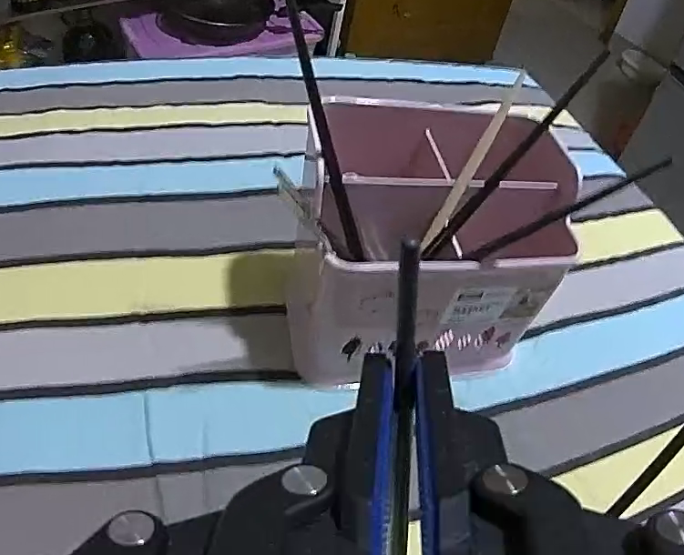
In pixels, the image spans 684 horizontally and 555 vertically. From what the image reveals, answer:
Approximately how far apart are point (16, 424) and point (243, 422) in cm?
13.6

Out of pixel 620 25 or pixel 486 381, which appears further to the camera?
pixel 620 25

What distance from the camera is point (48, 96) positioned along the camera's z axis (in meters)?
0.492

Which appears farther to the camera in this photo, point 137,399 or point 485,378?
point 485,378

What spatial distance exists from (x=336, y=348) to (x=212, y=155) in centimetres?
22.7

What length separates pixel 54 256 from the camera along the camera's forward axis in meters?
0.357

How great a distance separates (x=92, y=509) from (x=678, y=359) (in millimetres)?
419

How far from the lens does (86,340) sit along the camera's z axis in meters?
0.324

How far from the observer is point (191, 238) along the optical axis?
39.1cm

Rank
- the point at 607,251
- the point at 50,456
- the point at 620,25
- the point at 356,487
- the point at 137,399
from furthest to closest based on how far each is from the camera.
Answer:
the point at 620,25, the point at 607,251, the point at 137,399, the point at 50,456, the point at 356,487

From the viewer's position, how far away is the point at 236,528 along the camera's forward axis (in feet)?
0.239

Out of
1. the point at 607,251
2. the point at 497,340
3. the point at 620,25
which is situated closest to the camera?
the point at 497,340

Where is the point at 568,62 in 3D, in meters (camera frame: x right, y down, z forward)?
(1.116, -1.061, 2.470)

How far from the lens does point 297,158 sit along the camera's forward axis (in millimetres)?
466

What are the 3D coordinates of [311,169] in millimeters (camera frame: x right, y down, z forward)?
(-16, -53, 275)

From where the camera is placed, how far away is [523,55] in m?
2.396

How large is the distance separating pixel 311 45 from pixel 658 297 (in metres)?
1.337

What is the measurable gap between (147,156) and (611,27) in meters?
3.193

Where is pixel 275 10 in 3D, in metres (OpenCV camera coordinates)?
(-0.201, -0.742, 1.442)

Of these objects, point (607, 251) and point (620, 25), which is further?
point (620, 25)

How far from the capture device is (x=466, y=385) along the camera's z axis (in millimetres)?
353

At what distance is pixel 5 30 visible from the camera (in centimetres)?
123.1

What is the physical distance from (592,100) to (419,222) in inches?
91.74
